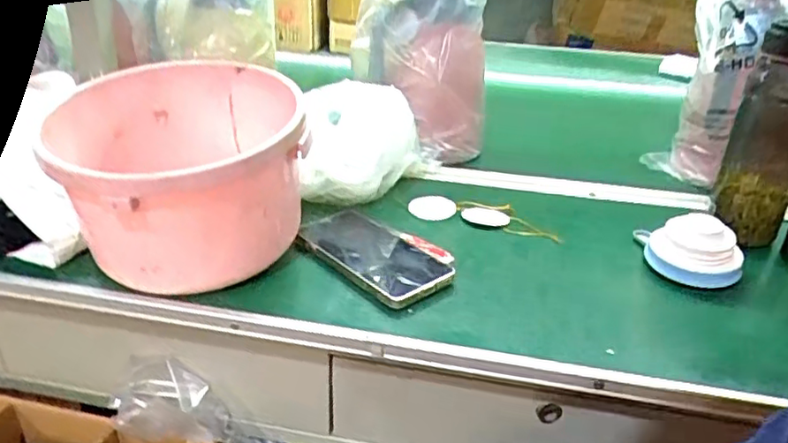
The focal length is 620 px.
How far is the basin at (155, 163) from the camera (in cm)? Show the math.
Edges: (34, 152), (308, 152)
True size ≈ 25.3 cm
Size in the image = 308 - 34 = 274 px
Distance = focal length * true size / size in the image = 620 * 25.3 / 274 = 57.2 cm
